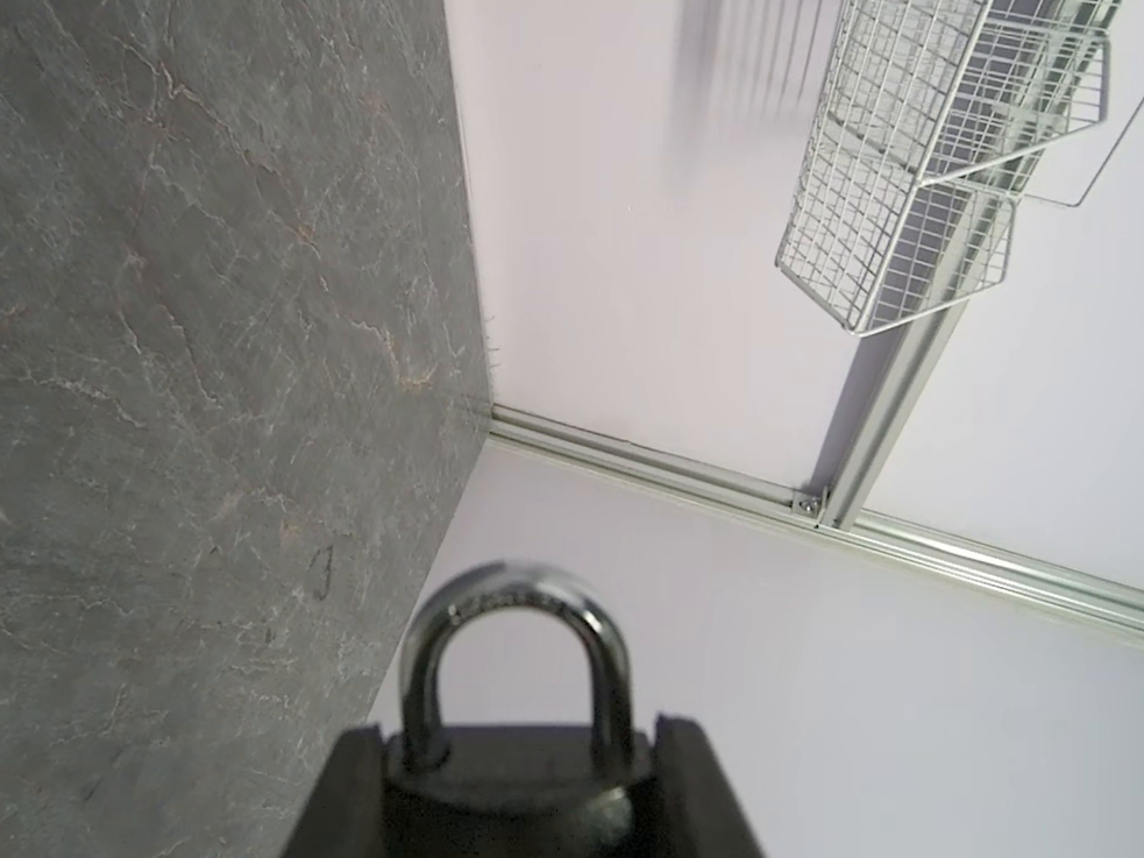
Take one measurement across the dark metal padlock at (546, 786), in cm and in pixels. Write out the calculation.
Actual size ≈ 2.7 cm
Edges: (385, 789), (641, 785)
Size in the image = √((641 - 385)² + (789 - 785)²) = 256 px
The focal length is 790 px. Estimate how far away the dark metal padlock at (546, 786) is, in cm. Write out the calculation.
Depth = focal length · actual size / size in the image = 790 · 2.7 / 256 = 8.3 cm
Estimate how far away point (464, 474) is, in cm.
84.7
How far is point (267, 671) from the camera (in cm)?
51.2
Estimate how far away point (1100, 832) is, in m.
0.686
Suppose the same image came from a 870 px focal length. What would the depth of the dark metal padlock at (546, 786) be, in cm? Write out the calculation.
Depth = focal length · actual size / size in the image = 870 · 2.7 / 256 = 9.2 cm
